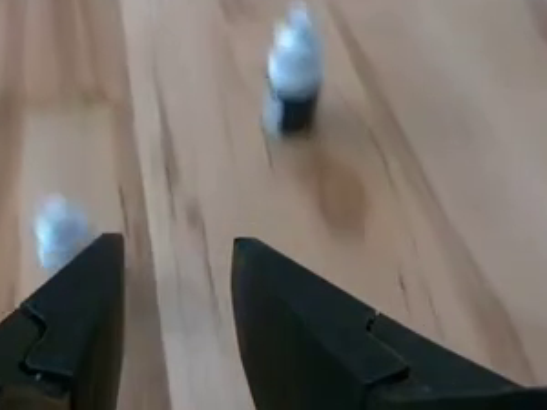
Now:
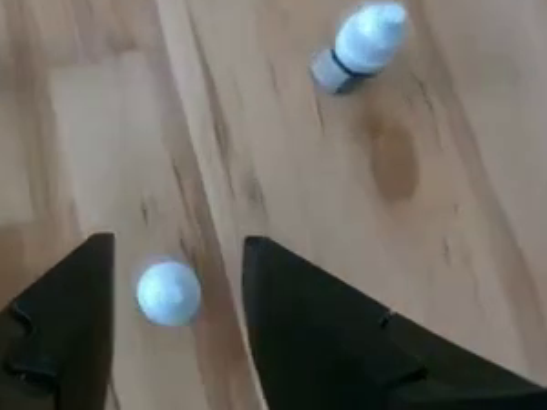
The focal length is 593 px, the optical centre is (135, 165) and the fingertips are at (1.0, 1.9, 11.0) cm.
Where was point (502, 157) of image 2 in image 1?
[462, 204]
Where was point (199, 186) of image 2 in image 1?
[141, 209]
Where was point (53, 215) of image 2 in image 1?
out of view
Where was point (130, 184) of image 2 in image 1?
[75, 203]
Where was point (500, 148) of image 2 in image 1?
[459, 196]
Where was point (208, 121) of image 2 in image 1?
[160, 159]
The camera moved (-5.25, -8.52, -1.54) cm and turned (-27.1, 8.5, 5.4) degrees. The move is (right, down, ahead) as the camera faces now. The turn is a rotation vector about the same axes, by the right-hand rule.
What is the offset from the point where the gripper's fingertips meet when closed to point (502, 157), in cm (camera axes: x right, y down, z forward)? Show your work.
Match in image 1: (462, 204)
Lens distortion: small
Corrected for the turn = (462, 204) rotated by (27.1, -8.5, -5.4) degrees = (368, -112)
Parallax in y = -112 − 157 = -269 px
Pixels from centre = -112 − 165 = -277 px
Depth = (focal length × move down − pixels from centre × move ahead) ÷ parallax = (593 × (-8.52) − (-277) × (-1.54)) ÷ (-269) = (-5052.36 − 426.58) ÷ (-269) = -5478.94 ÷ (-269) = 20.4 cm
Right of the camera ≈ 12.8 cm
Down from the camera ≈ -0.3 cm
Offset = (right, down, depth) − fingertips = (12.8, -0.3, 20.4) − (1.0, 1.9, 11.0) = (11.8, -2.2, 9.4) cm
Between the fingers? no
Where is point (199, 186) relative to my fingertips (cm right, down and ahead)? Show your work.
Match in image 1: (141, 209)
Lens distortion: small
Corrected for the turn = (141, 209) rotated by (27.1, -8.5, -5.4) degrees = (38, -82)
Parallax in y = -82 − 186 = -268 px
Pixels from centre = -82 − 165 = -247 px
Depth = (focal length × move down − pixels from centre × move ahead) ÷ parallax = (593 × (-8.52) − (-247) × (-1.54)) ÷ (-268) = (-5052.36 − 380.38) ÷ (-268) = -5432.74 ÷ (-268) = 20.3 cm
Right of the camera = (x − centre x) × depth ÷ focal length = (199 − 135) × 20.3 ÷ 593 = 2.2 cm
Down from the camera = (y − centre y) × depth ÷ focal length = (186 − 165) × 20.3 ÷ 593 = 0.7 cm
Offset = (right, down, depth) − fingertips = (2.2, 0.7, 20.3) − (1.0, 1.9, 11.0) = (1.2, -1.2, 9.3) cm
Between the fingers? no
